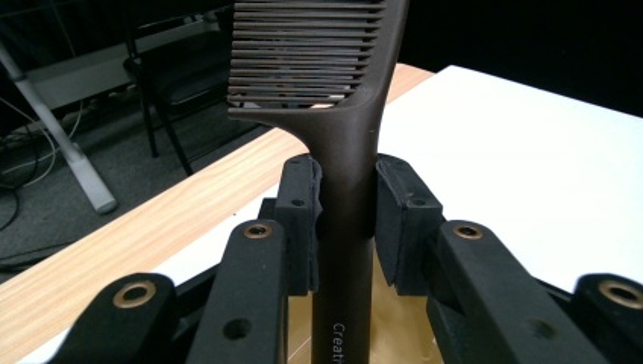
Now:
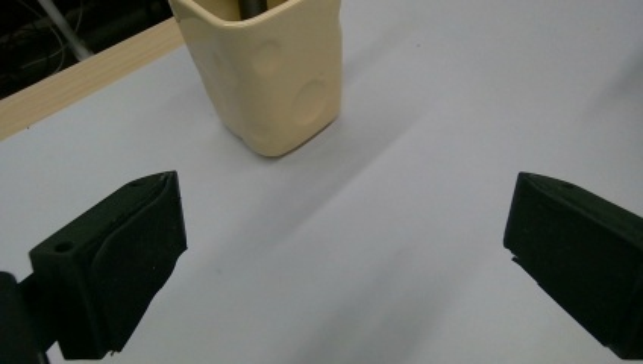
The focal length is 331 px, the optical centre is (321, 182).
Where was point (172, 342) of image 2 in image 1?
out of view
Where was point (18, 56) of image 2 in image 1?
[6, 160]
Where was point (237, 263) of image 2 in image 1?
out of view
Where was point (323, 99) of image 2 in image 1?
out of view
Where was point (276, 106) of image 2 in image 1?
out of view
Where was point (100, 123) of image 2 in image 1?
out of view
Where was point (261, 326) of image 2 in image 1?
out of view
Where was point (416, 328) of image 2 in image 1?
out of view
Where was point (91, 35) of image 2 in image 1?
[86, 137]
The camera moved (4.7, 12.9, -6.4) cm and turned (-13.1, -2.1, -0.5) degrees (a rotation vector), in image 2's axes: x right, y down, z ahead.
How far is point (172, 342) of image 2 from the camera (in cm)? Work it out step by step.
Same point in image 1: out of view, so can't triangulate
Estimated depth: about 18.0 cm
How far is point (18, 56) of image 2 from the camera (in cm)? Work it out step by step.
Same point in image 1: (6, 160)
Lens distortion: small
With the camera's turn undone = (6, 160) rotated by (13.1, 2.1, 0.5) degrees = (16, 81)
Shift in y = 81 - 56 = 25 px
Pixels from centre = 81 - 182 = -101 px
Depth = (focal length * move down - pixels from centre * move ahead) / shift = (331 * 12.9 - (-101) * (-6.4)) / 25 = (4269.9 - 646.4) / 25 = 3623.5 / 25 = 144.9 cm
